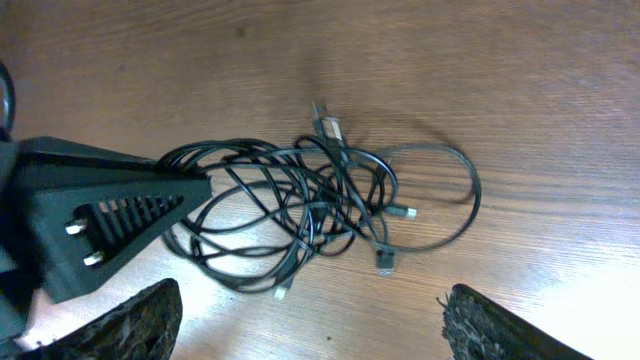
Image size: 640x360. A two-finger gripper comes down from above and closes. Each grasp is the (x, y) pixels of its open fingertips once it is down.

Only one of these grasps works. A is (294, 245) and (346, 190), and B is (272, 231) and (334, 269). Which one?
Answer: B

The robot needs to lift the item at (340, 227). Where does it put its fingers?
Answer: [[283, 240], [311, 274]]

